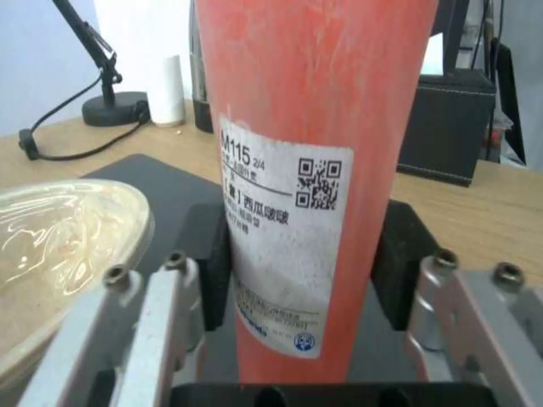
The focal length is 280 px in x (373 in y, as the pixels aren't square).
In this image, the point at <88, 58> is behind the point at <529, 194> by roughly 21.8 in.
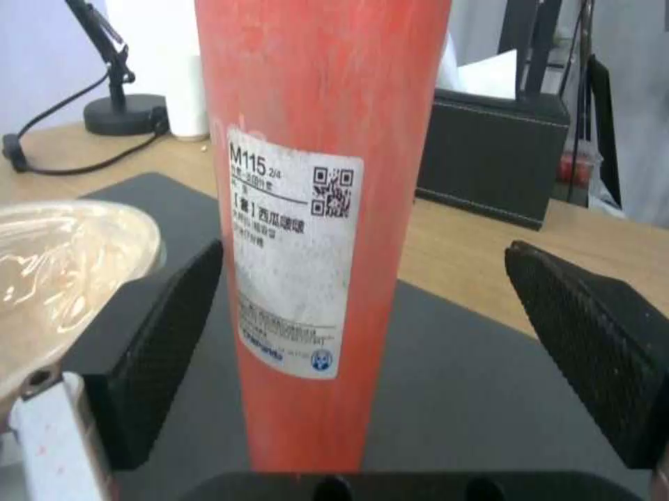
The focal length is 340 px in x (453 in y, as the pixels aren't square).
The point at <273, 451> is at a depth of 5.5 in.
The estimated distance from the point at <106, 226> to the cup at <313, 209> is 6.7 in.
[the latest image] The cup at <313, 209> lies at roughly 3.7 in from the camera.
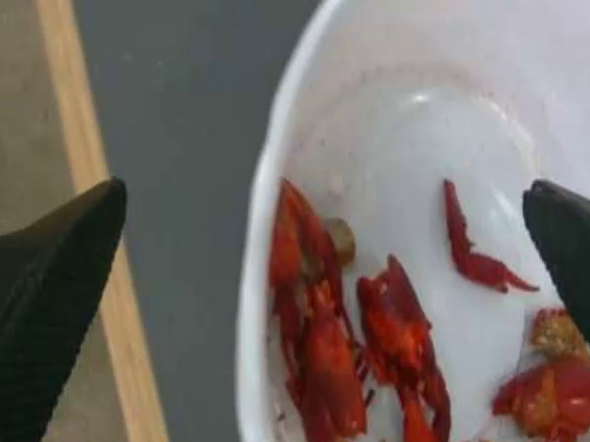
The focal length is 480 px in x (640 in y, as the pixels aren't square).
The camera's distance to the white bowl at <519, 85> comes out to 9.5 in.
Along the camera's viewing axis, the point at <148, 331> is 8.1 in out.
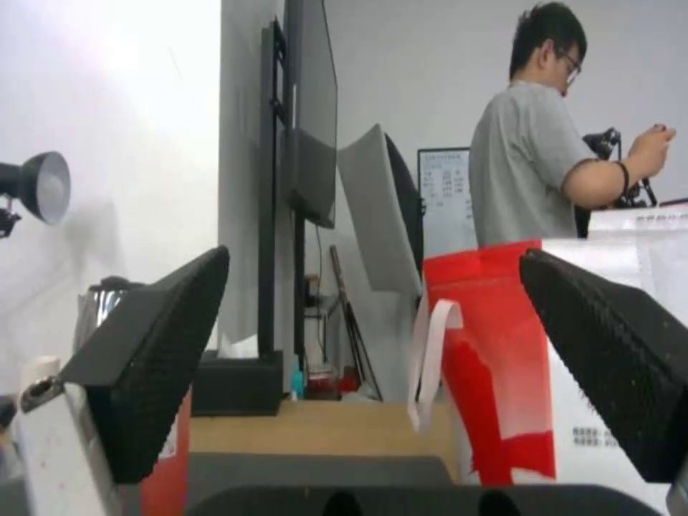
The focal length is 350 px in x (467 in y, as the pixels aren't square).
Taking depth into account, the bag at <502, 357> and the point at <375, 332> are 127.6 in apart.
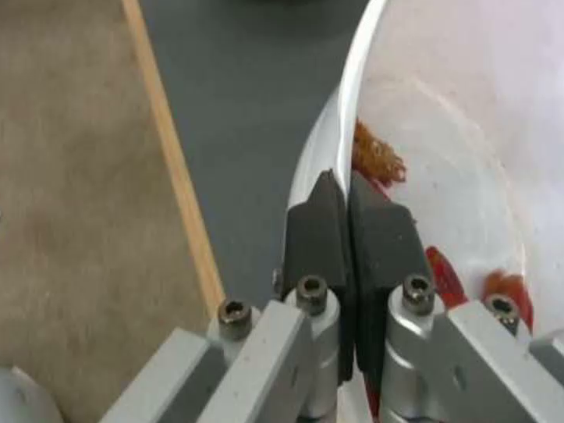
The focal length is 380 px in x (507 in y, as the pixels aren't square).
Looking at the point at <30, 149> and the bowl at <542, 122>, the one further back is the point at <30, 149>.
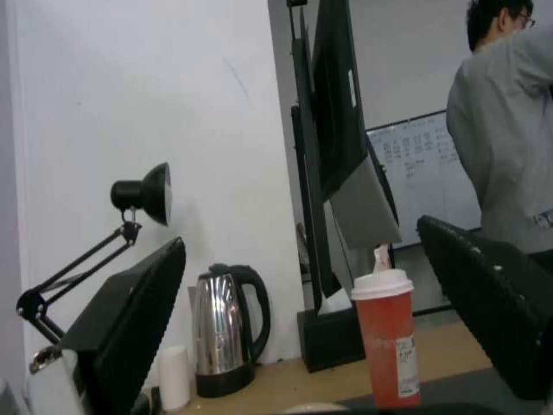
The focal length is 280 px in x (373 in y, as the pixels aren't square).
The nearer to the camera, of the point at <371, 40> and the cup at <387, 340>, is the cup at <387, 340>.
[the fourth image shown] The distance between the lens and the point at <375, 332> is 139.1 in.
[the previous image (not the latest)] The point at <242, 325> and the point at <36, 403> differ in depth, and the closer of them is the point at <242, 325>.
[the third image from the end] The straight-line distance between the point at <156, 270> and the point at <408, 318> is 110.8 in.
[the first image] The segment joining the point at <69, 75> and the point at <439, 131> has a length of 41.3 in.
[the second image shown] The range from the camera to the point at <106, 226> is 7.9 in.
